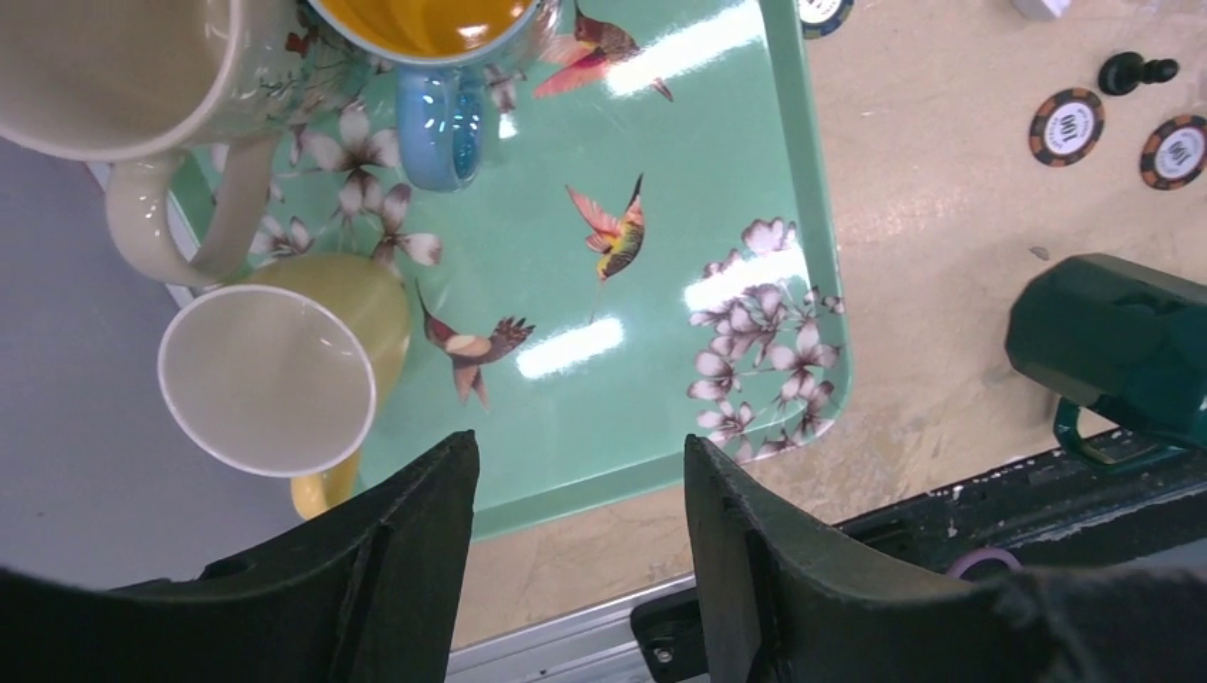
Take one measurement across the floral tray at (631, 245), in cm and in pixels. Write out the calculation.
Physical size ≈ 24.2 cm
Opposite edges: (504, 74), (625, 495)
Apparent size = √((625 - 504)² + (495 - 74)²) = 438 px
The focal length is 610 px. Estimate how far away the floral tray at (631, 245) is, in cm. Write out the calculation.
Distance from the camera = focal length × physical size / apparent size = 610 × 24.2 / 438 = 33.7 cm
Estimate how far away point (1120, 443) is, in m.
0.404
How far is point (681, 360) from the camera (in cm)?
35.5
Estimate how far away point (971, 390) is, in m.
0.382
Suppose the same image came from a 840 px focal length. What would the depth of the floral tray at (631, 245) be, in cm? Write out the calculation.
Distance from the camera = focal length × physical size / apparent size = 840 × 24.2 / 438 = 46.4 cm
